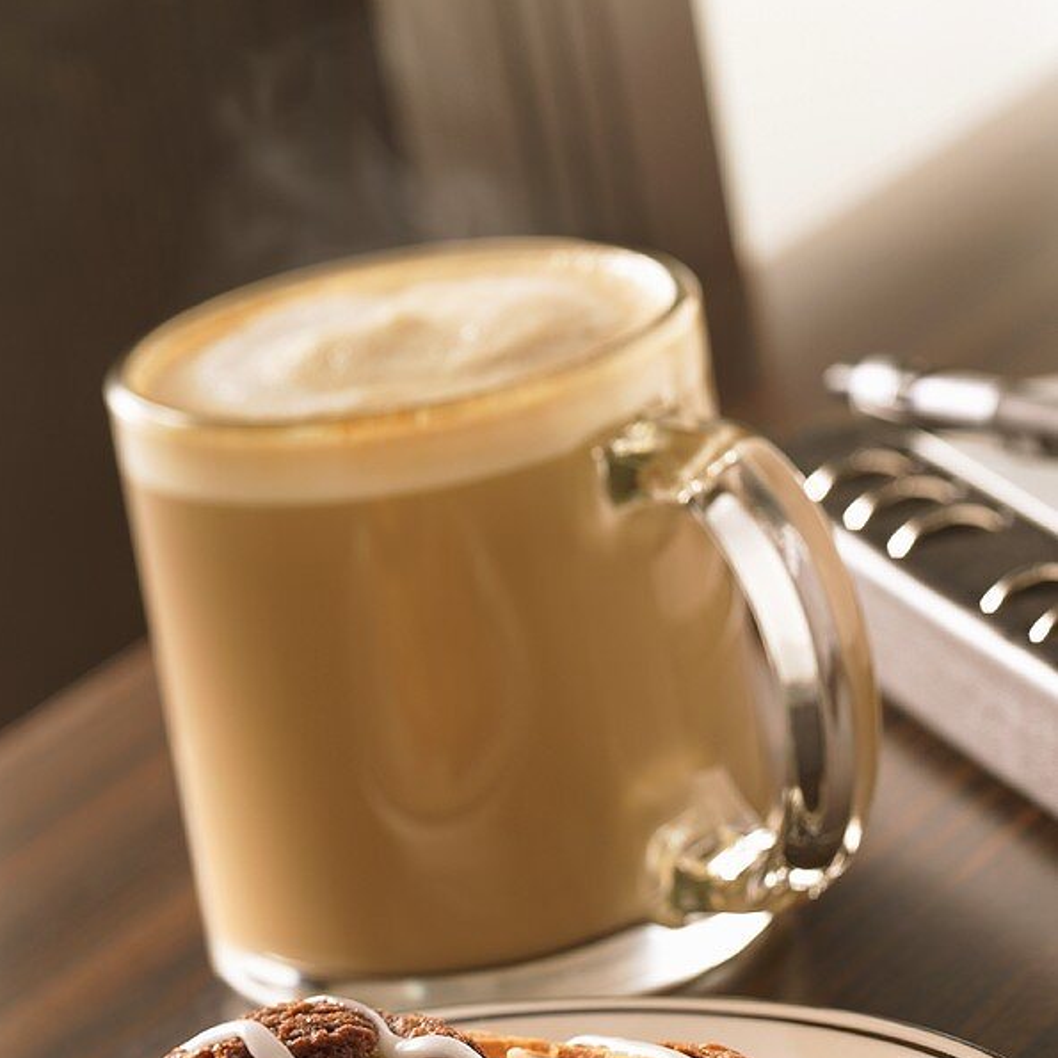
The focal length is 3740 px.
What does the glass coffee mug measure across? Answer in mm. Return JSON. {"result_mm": 114}
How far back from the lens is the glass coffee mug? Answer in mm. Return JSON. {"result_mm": 515}
